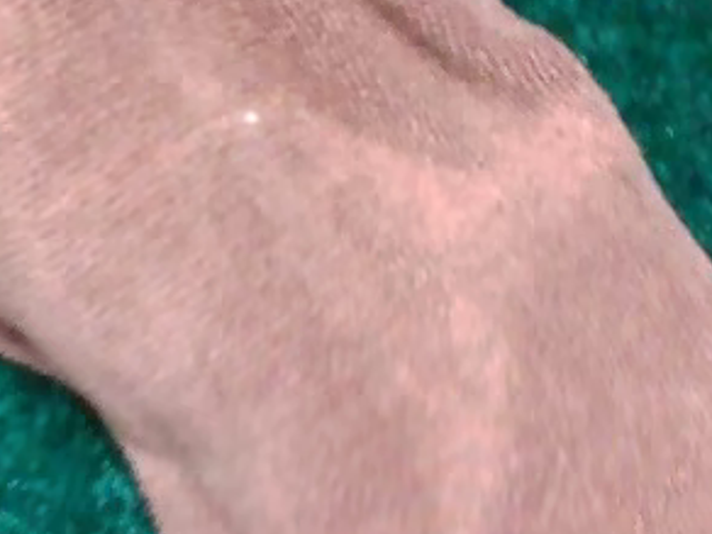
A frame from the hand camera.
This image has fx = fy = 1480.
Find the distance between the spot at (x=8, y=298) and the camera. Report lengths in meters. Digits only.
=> 0.175
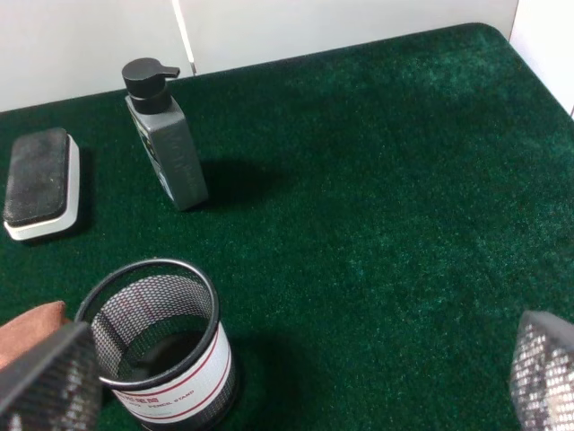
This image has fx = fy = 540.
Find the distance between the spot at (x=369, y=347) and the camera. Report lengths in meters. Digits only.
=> 0.412
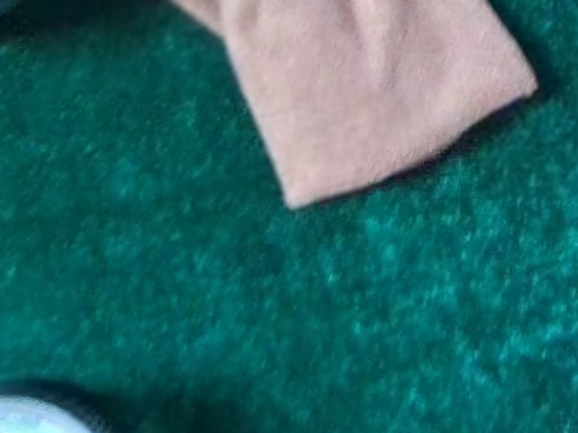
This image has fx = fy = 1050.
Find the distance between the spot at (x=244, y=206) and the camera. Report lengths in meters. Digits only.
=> 0.394
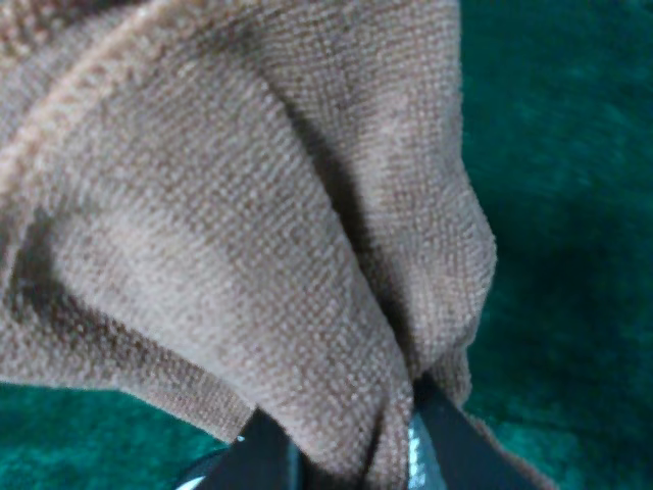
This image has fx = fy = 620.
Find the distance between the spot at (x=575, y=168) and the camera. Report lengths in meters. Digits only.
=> 0.355
